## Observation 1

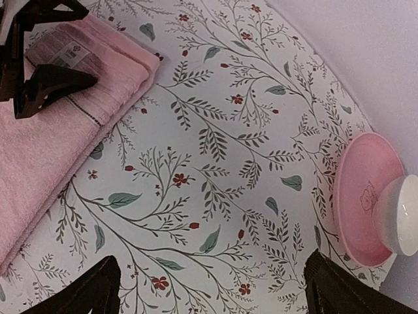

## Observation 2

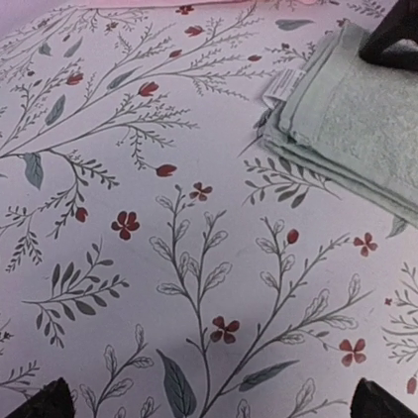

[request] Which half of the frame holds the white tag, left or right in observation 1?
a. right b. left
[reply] b
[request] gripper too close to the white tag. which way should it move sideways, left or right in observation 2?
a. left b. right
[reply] a
